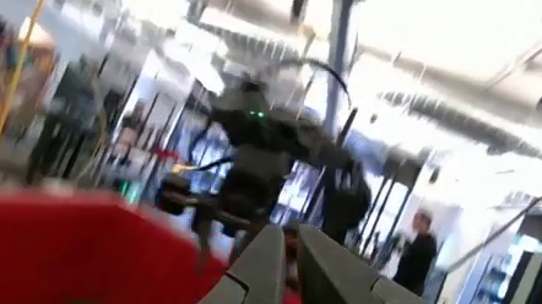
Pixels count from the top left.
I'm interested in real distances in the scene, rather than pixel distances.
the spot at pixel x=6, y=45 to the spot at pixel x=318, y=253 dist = 639 cm
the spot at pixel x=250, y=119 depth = 46 cm
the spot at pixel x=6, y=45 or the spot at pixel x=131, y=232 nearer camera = the spot at pixel x=131, y=232
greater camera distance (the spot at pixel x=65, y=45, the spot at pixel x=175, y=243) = the spot at pixel x=65, y=45
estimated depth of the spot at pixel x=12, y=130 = 539 cm
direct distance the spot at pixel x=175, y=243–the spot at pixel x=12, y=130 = 589 cm
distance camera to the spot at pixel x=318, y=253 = 9 cm
